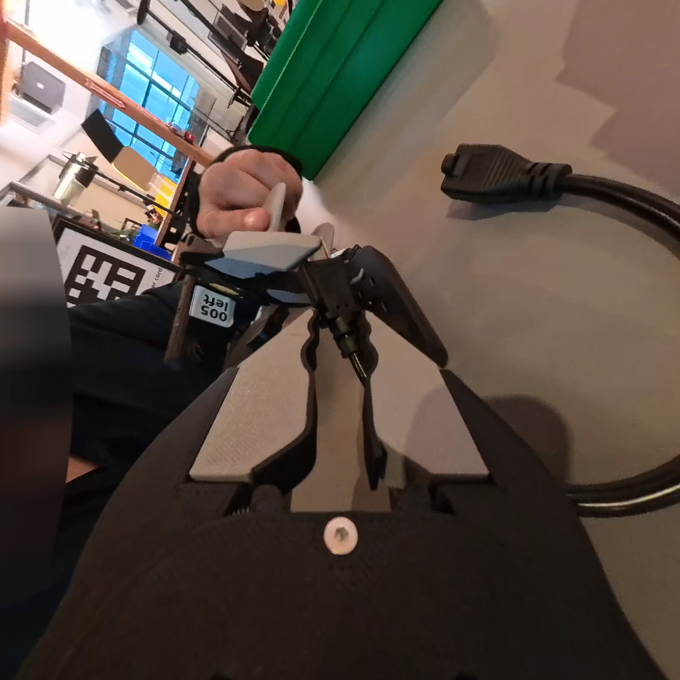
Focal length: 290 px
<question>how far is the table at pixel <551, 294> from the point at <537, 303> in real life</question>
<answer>0.7 cm</answer>
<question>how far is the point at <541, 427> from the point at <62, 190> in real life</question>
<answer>245.1 cm</answer>
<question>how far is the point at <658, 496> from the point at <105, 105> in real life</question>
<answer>643.8 cm</answer>
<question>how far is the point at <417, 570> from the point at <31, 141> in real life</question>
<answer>629.8 cm</answer>
